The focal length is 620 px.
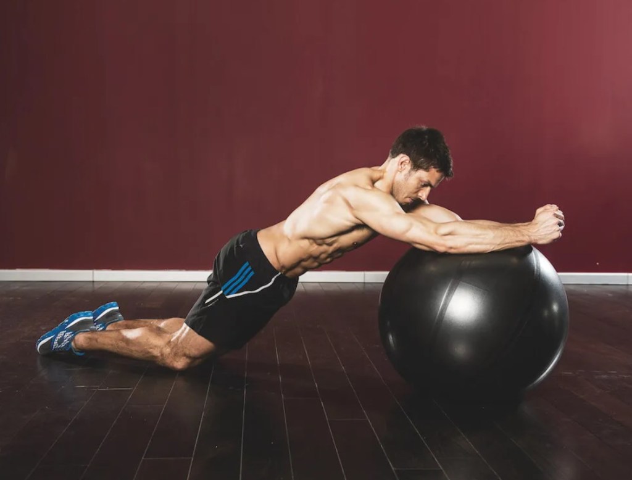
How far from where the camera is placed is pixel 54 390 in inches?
99.8

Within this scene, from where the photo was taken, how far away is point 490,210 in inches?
223

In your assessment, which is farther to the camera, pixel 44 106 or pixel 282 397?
pixel 44 106

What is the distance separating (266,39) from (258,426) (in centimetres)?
401

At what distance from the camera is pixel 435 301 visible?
7.22 ft

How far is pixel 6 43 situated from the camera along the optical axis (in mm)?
5199

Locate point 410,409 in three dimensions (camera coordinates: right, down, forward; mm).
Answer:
(364, 653, 2375)

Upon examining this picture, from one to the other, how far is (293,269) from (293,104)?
2999mm

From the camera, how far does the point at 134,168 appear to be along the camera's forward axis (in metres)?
5.39

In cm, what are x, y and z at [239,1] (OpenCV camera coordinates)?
(-66, -206, 534)

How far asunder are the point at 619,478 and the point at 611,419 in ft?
1.73

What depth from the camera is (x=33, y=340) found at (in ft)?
10.9

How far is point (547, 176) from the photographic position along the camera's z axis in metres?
5.71

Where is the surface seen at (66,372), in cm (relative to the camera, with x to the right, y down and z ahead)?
(-112, 60, 279)

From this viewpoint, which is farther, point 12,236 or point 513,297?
point 12,236

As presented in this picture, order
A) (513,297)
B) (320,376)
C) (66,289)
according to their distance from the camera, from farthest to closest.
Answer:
(66,289) > (320,376) > (513,297)

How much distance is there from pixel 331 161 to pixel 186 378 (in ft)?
10.4

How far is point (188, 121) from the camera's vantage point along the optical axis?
17.7 feet

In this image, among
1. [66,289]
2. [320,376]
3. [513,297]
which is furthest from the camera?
[66,289]

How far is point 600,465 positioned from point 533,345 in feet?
1.42

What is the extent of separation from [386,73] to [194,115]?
5.71ft

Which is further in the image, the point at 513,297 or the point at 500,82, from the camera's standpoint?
the point at 500,82

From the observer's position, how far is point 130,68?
5.32m
